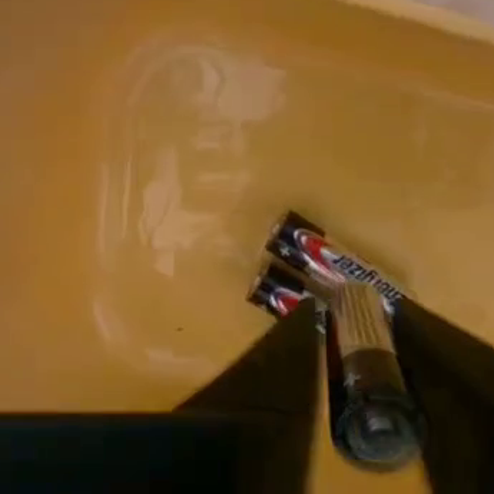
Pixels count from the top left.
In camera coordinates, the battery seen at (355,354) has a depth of 0.08 m.
